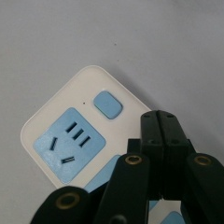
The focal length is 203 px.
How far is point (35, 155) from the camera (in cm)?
12.0
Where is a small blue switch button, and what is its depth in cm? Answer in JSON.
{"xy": [107, 104], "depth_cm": 12.1}
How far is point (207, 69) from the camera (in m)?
0.15
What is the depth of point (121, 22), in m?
0.17
